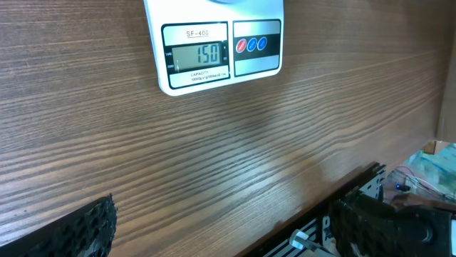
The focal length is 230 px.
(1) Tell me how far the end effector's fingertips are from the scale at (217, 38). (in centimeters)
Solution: 17.3 cm
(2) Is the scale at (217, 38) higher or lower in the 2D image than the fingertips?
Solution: higher
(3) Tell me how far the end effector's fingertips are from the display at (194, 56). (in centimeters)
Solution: 15.7 cm
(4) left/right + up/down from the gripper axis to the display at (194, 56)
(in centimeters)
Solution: 3.1 cm to the left; 3.8 cm up
